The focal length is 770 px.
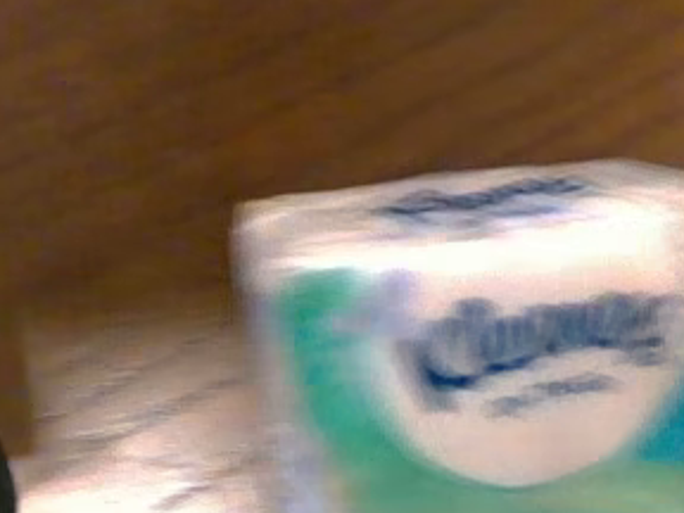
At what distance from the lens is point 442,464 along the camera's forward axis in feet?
0.263

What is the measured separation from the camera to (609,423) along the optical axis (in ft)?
0.268

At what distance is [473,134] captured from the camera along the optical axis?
0.103 m

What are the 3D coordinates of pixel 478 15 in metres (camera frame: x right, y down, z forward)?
(0.018, -0.032, 0.099)

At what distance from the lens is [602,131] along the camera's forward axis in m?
0.104

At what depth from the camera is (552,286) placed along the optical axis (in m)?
0.078

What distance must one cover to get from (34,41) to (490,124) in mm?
59

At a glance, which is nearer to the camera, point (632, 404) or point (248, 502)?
point (632, 404)

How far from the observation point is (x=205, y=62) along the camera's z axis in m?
0.096

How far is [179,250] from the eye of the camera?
4.02 inches

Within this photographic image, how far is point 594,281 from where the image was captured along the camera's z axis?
7.9cm

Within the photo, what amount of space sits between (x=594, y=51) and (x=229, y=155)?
0.051 metres

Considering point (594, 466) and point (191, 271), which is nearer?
point (594, 466)

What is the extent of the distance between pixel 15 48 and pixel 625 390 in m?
0.081

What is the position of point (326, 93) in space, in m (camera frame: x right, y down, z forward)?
(-0.002, -0.021, 0.099)

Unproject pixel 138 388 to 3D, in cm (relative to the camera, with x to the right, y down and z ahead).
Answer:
(-2.7, 1.8, 10.6)

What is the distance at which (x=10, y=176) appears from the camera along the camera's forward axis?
0.319 feet

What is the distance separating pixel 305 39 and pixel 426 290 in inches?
1.57

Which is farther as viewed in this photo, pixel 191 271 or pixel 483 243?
pixel 191 271

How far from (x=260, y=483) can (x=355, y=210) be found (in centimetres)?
4.5

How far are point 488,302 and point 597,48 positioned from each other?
0.046 m
